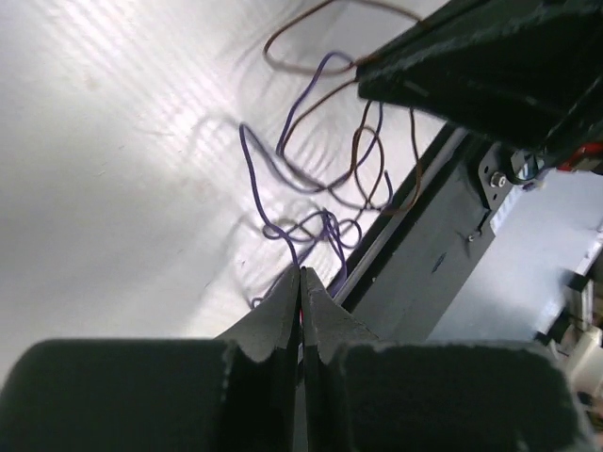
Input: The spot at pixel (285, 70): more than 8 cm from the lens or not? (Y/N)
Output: Y
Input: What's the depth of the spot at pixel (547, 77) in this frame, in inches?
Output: 5.1 in
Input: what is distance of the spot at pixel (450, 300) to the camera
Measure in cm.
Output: 36.5 cm
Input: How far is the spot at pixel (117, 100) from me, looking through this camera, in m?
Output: 0.129 m
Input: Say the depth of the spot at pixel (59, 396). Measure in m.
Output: 0.032 m
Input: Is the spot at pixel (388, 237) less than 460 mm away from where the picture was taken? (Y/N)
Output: Y
